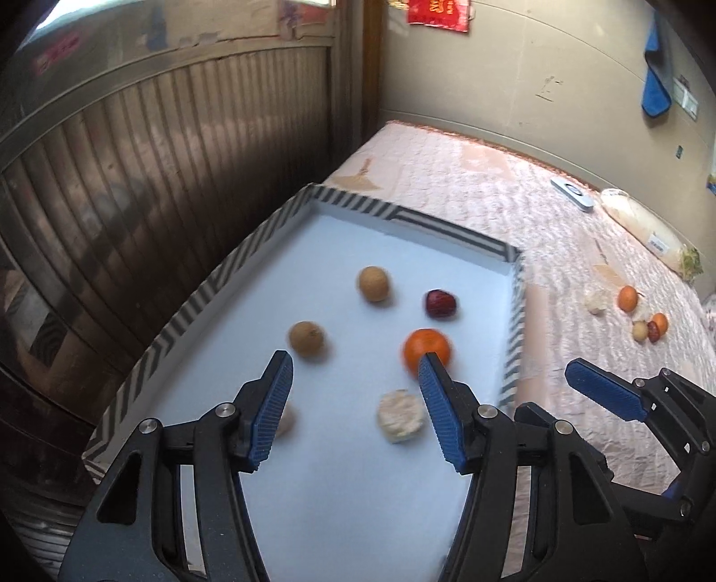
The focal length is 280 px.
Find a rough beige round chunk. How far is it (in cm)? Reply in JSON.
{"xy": [401, 411], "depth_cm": 15.0}
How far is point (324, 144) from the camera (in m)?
0.56
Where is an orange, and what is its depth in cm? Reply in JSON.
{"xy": [421, 342], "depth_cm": 16.8}
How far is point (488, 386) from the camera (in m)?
0.17
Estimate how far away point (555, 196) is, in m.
0.38
